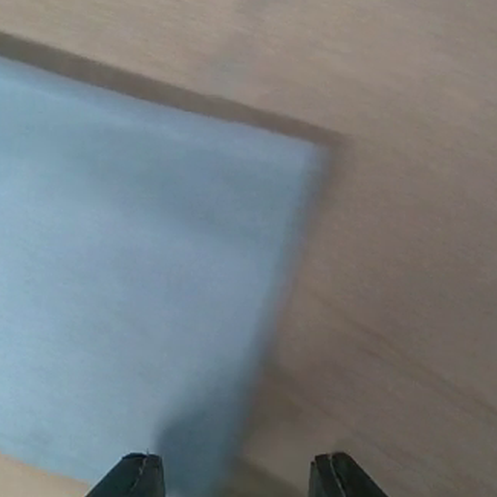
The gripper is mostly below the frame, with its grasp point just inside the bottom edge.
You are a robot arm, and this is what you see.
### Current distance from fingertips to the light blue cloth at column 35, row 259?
0.050 m

